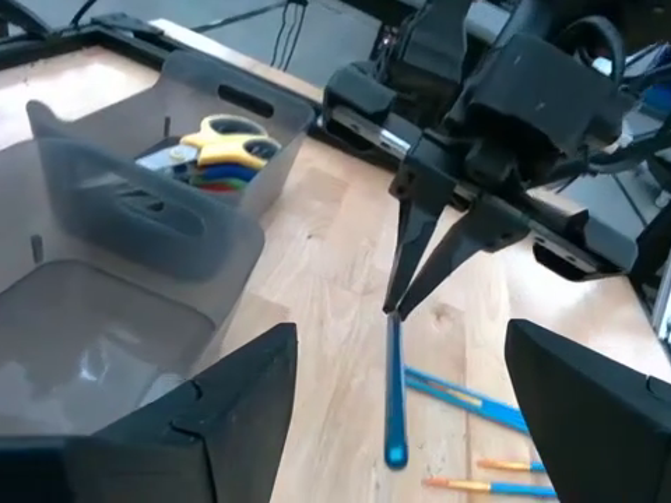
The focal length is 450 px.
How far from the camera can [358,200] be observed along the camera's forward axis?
48.3 cm

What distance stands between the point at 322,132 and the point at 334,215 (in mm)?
152

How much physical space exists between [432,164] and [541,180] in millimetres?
61

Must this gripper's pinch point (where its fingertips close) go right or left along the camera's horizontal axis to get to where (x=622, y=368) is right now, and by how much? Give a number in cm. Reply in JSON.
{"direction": "right", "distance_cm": 3.4}

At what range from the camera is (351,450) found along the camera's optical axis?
0.855ft

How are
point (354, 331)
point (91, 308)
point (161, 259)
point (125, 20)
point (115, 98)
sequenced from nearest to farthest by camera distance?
point (91, 308), point (161, 259), point (354, 331), point (115, 98), point (125, 20)

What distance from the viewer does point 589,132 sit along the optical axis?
180 mm

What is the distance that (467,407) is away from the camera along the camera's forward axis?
1.020ft

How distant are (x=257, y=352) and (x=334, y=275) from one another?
0.949ft

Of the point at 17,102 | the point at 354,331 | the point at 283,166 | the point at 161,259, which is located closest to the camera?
the point at 161,259

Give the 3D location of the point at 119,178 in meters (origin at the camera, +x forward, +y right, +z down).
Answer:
(0.275, -0.128, -0.044)

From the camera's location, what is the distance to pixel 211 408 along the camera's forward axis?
65mm

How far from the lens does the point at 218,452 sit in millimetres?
63

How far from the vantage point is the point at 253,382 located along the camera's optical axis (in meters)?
0.075

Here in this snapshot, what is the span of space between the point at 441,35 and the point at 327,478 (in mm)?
439

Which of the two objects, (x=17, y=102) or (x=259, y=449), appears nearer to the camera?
(x=259, y=449)

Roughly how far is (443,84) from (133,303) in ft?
1.293

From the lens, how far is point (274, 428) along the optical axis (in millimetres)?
87

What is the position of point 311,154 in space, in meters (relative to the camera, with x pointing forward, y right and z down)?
(0.527, -0.028, -0.112)

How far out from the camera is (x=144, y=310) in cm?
28.9

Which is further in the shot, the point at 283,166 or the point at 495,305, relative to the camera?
the point at 495,305

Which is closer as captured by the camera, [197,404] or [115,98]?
[197,404]

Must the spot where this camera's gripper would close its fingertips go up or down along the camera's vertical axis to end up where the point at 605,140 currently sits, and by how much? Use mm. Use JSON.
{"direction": "up", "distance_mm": 66}

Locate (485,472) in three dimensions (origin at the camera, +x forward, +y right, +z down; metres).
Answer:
(0.277, 0.094, 0.139)

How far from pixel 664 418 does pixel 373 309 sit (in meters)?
0.304

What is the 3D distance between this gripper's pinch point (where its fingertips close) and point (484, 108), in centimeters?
13.2

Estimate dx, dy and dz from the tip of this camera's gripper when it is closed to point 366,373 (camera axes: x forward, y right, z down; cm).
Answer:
(19.9, 0.6, 6.3)
